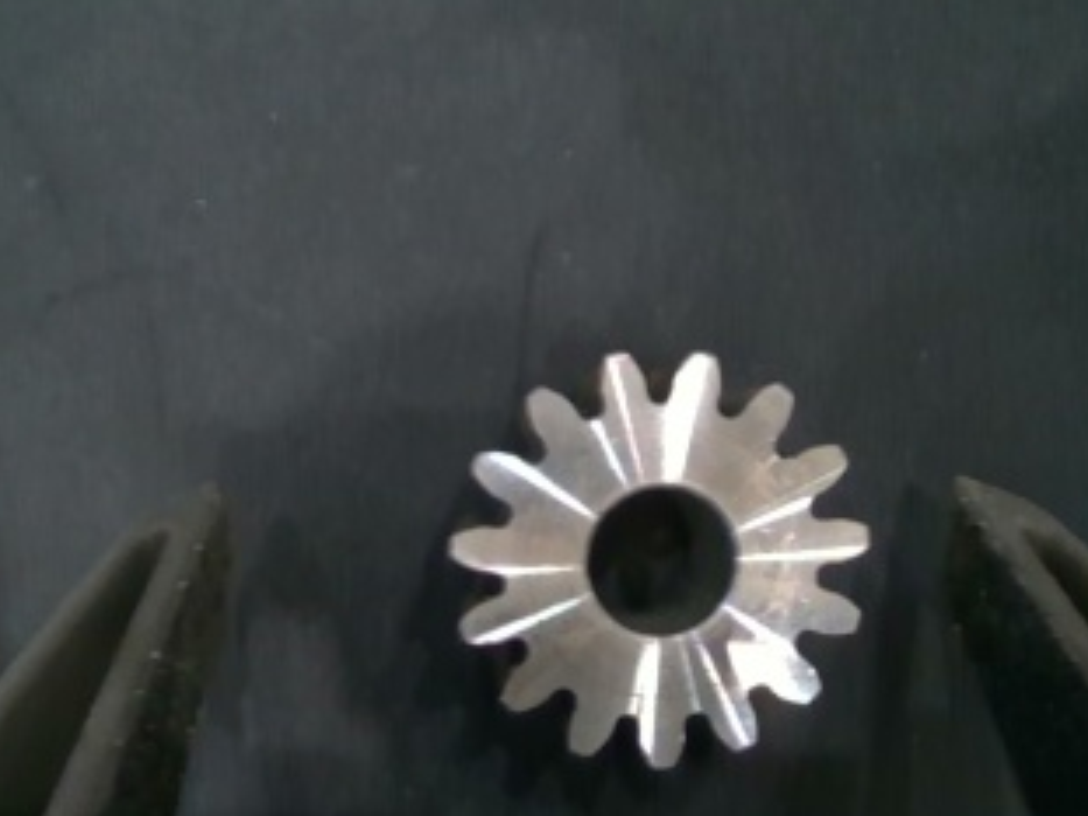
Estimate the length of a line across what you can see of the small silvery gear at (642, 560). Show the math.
Real span ≈ 3.8 cm
Edges: (460, 560), (837, 560)
Span in pixels = 837 - 460 = 377 px
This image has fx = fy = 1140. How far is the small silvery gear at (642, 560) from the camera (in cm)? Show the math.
Depth = focal length × real span / span in pixels = 1140 × 3.8 / 377 = 11.5 cm
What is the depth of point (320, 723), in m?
0.14
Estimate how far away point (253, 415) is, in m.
0.14
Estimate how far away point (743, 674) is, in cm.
11.4
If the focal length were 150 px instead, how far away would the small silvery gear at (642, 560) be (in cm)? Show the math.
Depth = focal length × real span / span in pixels = 150 × 3.8 / 377 = 1.5 cm
